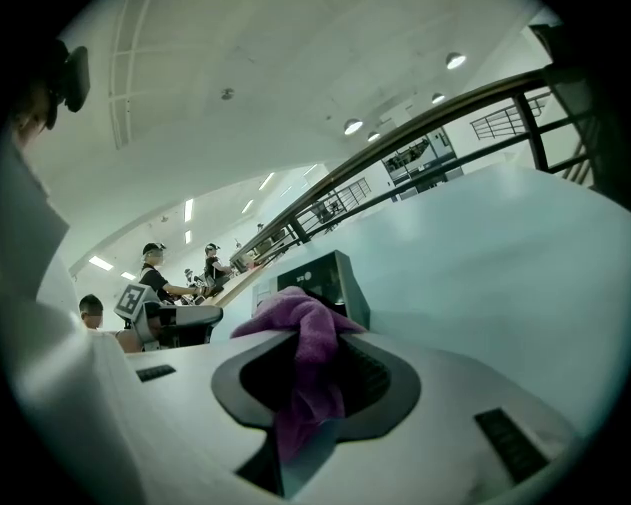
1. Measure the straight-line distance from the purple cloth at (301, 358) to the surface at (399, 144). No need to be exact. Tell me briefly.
The purple cloth at (301, 358) and the surface at (399, 144) sit about 0.8 metres from each other.
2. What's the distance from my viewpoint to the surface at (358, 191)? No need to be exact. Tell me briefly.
The surface at (358, 191) sits 6.1 metres from the camera.
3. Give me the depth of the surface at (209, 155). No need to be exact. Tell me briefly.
The surface at (209, 155) appears at a camera distance of 2.0 metres.
